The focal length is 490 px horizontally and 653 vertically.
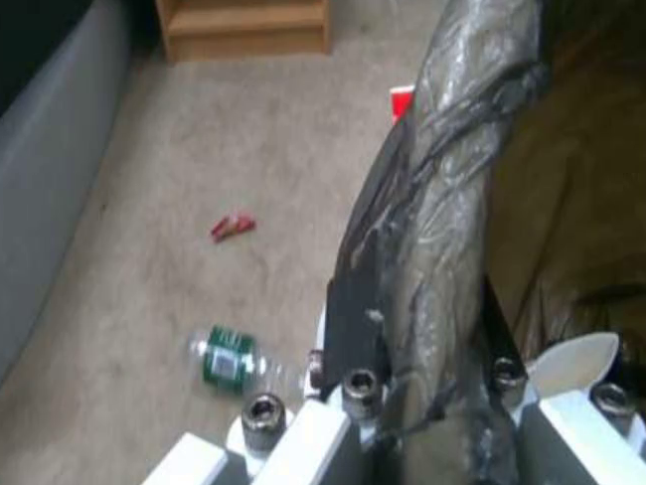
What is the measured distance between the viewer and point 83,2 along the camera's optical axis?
2.887 feet

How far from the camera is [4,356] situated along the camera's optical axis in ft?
2.142

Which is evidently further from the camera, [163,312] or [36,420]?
[163,312]

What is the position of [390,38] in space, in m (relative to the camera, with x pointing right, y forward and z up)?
(0.170, 1.254, 0.386)

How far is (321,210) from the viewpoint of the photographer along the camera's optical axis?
85.4cm

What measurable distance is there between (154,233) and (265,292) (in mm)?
229

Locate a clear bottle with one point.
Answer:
[230,358]

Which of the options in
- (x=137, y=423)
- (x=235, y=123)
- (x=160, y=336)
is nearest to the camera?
(x=137, y=423)

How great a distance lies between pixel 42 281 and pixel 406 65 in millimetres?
827

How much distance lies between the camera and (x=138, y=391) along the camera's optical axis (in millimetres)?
637

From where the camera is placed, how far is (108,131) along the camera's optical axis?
1.015 m

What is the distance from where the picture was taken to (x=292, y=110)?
1054mm

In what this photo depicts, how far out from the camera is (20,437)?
1.967 feet

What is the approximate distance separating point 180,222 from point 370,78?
51.5cm

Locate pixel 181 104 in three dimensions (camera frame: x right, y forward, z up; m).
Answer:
(-0.307, 1.085, 0.223)

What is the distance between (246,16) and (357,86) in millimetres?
310

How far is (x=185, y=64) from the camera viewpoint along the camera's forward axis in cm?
120.2

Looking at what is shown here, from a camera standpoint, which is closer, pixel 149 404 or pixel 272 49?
pixel 149 404
